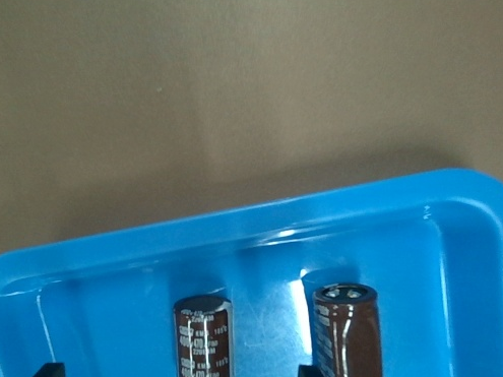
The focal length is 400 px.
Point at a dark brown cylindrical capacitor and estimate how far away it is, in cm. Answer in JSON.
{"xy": [347, 316], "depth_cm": 18.0}
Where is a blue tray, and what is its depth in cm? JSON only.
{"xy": [434, 238], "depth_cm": 19.8}
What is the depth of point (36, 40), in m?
0.19
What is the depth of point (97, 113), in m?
0.20
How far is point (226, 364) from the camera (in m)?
0.19
